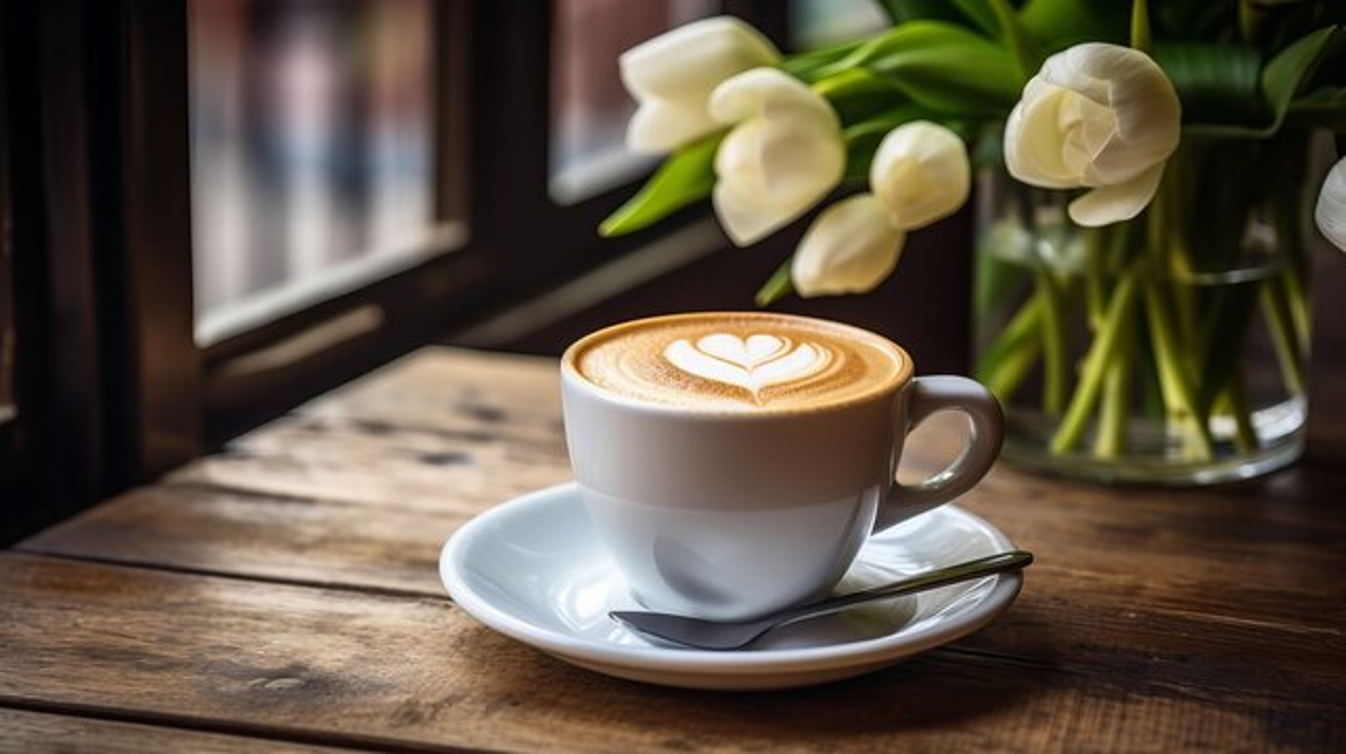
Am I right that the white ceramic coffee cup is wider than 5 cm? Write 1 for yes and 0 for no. 1
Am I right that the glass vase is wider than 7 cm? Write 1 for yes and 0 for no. 1
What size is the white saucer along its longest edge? 15.4 cm.
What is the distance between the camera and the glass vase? 93.5 cm.
